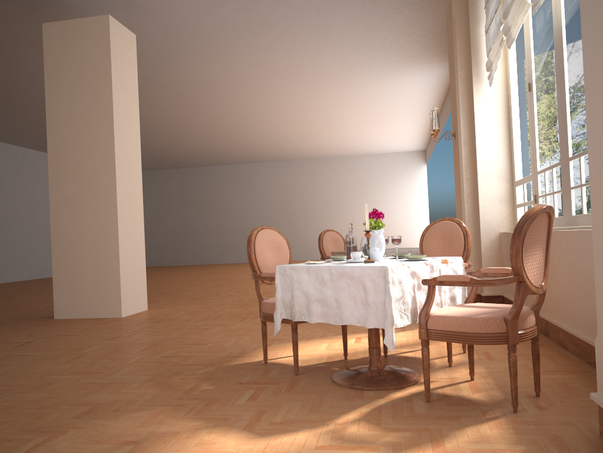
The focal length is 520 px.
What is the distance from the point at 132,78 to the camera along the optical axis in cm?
673

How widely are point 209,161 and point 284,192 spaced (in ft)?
10.3

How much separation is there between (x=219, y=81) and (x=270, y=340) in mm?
7172

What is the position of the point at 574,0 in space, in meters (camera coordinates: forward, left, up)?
(3.49, -1.83, 1.55)

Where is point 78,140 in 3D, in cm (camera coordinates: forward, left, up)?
(631, 270, 111)

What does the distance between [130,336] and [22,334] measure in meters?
1.28

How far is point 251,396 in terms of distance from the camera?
2.79 meters

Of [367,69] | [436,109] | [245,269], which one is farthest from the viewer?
[245,269]

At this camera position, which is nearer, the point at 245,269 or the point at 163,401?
the point at 163,401

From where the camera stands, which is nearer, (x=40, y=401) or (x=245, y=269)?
(x=40, y=401)

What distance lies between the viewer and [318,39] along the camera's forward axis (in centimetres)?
836

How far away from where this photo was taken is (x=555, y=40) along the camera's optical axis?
390 centimetres

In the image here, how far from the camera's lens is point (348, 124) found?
1467 centimetres

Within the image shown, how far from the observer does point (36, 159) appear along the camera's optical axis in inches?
644

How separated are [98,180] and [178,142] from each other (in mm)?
10207

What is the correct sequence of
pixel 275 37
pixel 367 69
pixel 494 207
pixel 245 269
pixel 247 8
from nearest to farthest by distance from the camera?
pixel 494 207 → pixel 247 8 → pixel 275 37 → pixel 367 69 → pixel 245 269

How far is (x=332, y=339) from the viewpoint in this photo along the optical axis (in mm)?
4245

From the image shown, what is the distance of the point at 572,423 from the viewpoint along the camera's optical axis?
7.16ft

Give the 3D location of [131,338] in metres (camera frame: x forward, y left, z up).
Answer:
(4.75, 1.54, -0.96)

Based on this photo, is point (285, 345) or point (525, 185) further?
point (525, 185)

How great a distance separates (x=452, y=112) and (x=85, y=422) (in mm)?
5203

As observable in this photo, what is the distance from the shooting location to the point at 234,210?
2118 cm

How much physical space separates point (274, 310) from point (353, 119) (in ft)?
37.8
